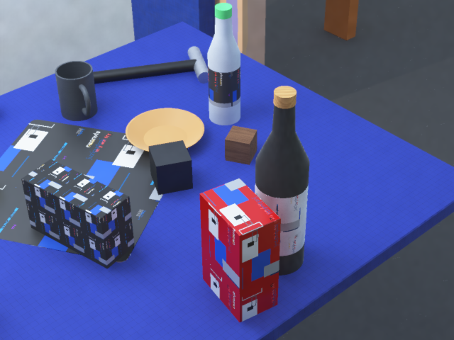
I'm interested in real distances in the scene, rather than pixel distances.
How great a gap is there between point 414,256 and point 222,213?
141.0 cm

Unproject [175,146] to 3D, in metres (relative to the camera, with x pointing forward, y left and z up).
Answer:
(1.418, 0.087, 0.039)

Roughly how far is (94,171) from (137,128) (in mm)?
132

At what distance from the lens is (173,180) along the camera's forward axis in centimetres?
140.2

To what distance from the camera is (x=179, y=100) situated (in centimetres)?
165.0

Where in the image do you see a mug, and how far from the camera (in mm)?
(76, 91), 1554 mm

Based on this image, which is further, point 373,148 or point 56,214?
point 373,148

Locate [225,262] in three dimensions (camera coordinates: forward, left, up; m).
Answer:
(1.153, 0.002, -0.128)

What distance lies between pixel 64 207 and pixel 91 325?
186mm

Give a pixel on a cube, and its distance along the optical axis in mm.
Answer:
(171, 167), 1384 mm

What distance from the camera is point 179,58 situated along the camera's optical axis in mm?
1782

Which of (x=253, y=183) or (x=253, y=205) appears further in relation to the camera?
(x=253, y=183)

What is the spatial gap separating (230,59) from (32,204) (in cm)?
44.3

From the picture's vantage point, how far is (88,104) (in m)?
1.537

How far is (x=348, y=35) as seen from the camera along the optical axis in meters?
3.418

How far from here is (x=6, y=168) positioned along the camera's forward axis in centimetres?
147.3

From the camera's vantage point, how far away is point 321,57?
3321 mm

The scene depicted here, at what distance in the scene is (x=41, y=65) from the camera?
1977 mm

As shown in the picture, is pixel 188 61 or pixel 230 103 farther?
pixel 188 61
